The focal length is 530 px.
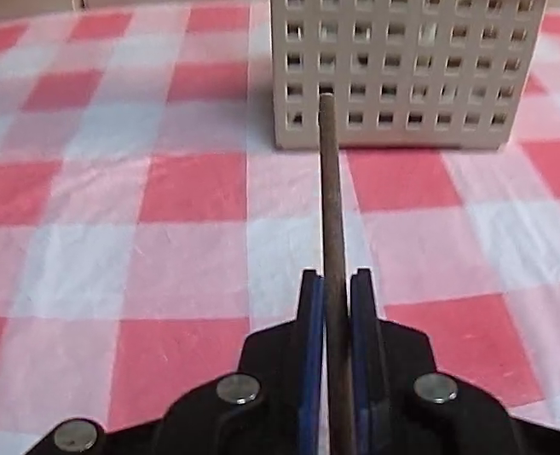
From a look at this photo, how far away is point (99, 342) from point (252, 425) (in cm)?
15.2

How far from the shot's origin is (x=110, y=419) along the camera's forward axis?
0.19 meters

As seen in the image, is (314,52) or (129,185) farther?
(129,185)

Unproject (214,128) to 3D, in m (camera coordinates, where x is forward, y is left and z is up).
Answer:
(0.321, 0.041, 0.061)

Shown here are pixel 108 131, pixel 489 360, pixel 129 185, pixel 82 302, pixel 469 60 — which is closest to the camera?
pixel 489 360

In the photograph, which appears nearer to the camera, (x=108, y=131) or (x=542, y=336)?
(x=542, y=336)

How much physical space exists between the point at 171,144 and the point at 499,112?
194 millimetres

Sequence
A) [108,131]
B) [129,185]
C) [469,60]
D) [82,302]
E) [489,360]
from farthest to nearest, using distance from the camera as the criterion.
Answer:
[108,131], [129,185], [469,60], [82,302], [489,360]

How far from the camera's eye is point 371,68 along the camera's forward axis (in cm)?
26.2

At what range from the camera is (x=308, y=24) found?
24.5 centimetres

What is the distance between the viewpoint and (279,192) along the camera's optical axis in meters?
0.28

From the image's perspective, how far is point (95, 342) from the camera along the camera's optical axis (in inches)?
8.36

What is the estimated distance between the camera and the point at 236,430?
78mm

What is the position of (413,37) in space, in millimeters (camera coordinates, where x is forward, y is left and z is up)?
(247, -67, 96)

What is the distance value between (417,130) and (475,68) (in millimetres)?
50

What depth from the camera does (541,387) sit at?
0.19 meters

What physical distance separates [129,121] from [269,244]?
5.62 inches

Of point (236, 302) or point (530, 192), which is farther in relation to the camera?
point (530, 192)

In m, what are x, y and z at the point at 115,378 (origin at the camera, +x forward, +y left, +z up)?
(0.200, 0.067, -0.062)

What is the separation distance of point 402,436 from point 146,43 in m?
0.41

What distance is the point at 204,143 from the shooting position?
310 millimetres

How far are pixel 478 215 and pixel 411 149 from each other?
6.3 centimetres

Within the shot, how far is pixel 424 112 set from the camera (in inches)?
11.01
